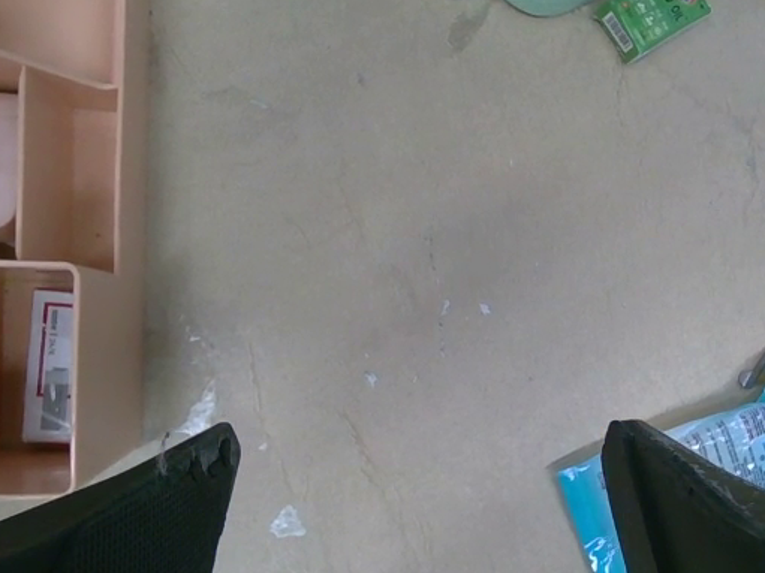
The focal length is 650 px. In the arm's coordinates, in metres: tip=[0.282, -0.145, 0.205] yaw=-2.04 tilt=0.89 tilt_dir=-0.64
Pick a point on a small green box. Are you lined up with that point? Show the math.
Small green box: at (656, 6)
Where the gripper would land if lowered vertically: (375, 389)
Error right in the picture ≈ 0.149 m
Error up in the picture ≈ 0.209 m
Picture right, in the arm's axes = (cos(yaw), sin(yaw)) = (cos(-2.04), sin(-2.04)) = (-0.452, -0.892)
Picture up, in the arm's axes = (-sin(yaw), cos(yaw)) = (0.892, -0.452)
Move = error right · picture right + error up · picture up = 0.149 · (-0.452, -0.892) + 0.209 · (0.892, -0.452) = (0.119, -0.227) m
Target = tip + move = (0.282, -0.145) + (0.119, -0.227) = (0.401, -0.372) m
Distance to move = √(0.119² + (-0.227)²) = 0.256 m
Lined up (within 0.02 m)? 0.256 ≥ 0.02, so no
